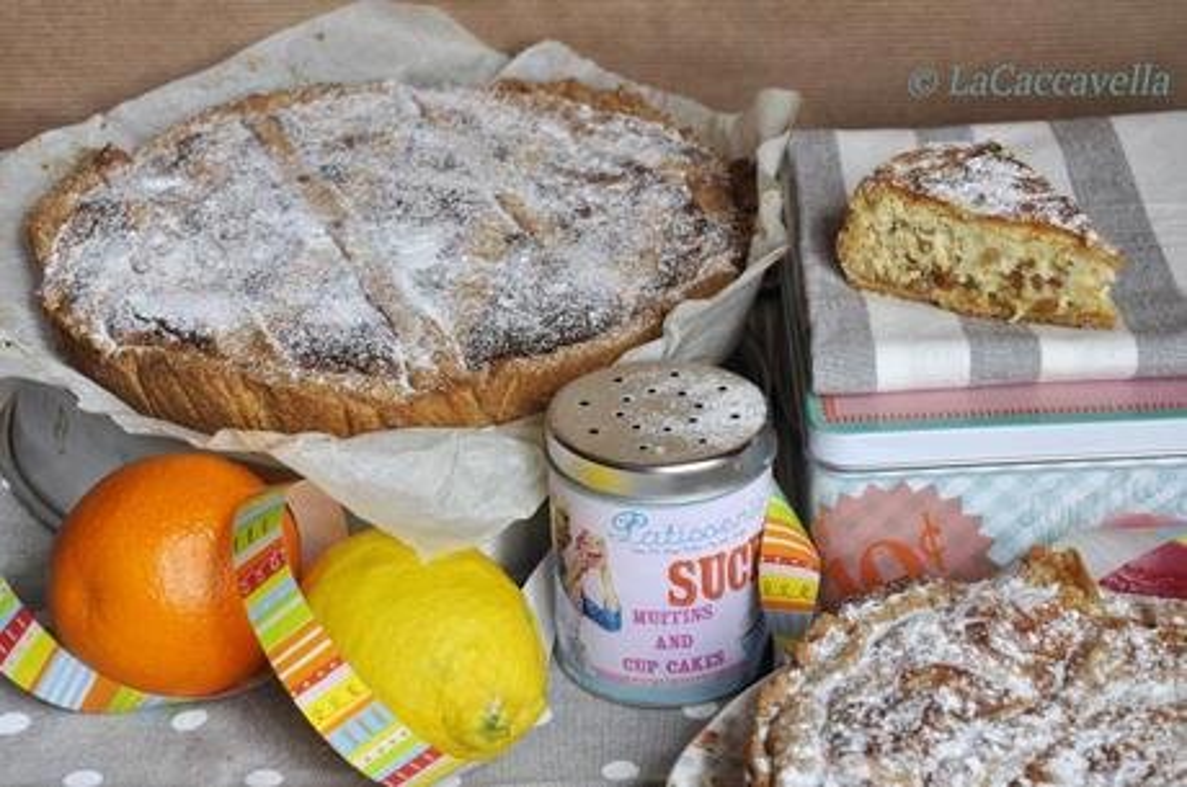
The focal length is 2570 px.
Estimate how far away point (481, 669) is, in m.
0.787
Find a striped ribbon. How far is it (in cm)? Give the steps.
Location: (321, 659)
Edge pixels: (236, 517), (403, 783)
Span in pixels = sqrt((403 - 236)^2 + (783 - 517)^2) = 314 px
True span ≈ 9.6 cm
Depth = focal length * true span / span in pixels = 2570 * 9.6 / 314 = 78.6 cm
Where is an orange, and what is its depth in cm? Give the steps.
Location: (158, 576)
Edge pixels: (153, 692), (166, 455)
Span in pixels = sqrt((166 - 153)^2 + (692 - 455)^2) = 237 px
True span ≈ 7.6 cm
Depth = focal length * true span / span in pixels = 2570 * 7.6 / 237 = 82.4 cm
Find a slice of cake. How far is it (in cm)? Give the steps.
Location: (979, 238)
Edge pixels: (850, 202), (1113, 277)
Span in pixels = sqrt((1113 - 850)^2 + (277 - 202)^2) = 273 px
True span ≈ 9.0 cm
Depth = focal length * true span / span in pixels = 2570 * 9.0 / 273 = 84.7 cm
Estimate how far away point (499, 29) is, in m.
1.080
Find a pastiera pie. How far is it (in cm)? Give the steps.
Location: (380, 254)
Edge pixels: (45, 290), (741, 212)
Span in pixels = sqrt((741 - 45)^2 + (290 - 212)^2) = 700 px
True span ≈ 25.6 cm
Depth = focal length * true span / span in pixels = 2570 * 25.6 / 700 = 94.0 cm
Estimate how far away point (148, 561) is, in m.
0.808
